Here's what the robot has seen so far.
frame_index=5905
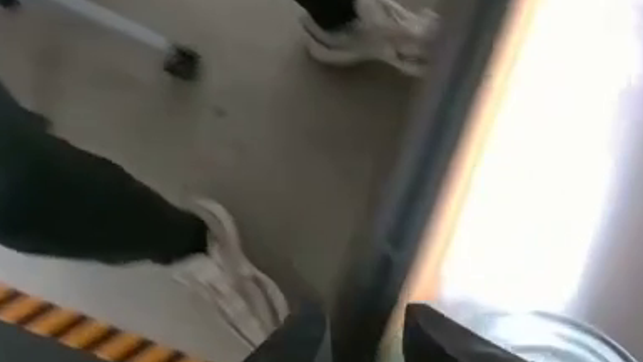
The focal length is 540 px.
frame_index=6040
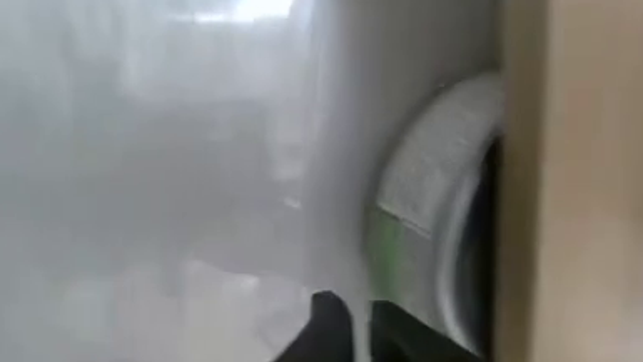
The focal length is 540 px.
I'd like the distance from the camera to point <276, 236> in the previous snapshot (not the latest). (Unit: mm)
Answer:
926 mm
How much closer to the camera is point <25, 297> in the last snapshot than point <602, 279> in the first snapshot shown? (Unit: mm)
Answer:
61 mm
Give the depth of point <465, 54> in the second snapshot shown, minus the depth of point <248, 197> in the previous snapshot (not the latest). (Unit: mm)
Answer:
-780 mm
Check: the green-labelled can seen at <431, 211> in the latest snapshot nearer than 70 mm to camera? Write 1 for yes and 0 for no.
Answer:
0
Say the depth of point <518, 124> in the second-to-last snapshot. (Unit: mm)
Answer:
179 mm
